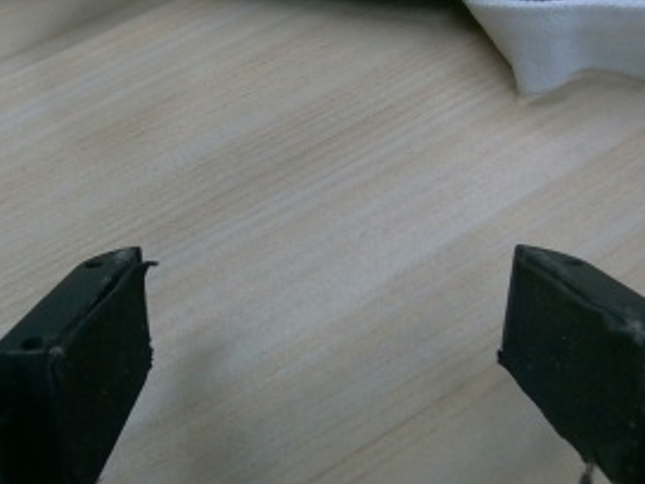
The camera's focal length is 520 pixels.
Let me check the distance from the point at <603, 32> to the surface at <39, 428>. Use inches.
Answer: roughly 8.3 inches
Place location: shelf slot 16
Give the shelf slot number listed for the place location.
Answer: Slot 16
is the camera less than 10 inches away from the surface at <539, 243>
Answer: yep
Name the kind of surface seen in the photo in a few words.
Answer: Light wood-grain surface
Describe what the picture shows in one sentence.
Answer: Two black gripper fingers are spread apart over a light wood-grain surface, with part of a whitish object visible at the top right.
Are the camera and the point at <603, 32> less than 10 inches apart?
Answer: yep
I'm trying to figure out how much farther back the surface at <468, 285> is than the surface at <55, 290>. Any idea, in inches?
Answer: roughly 3.8 inches
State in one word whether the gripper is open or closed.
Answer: Open
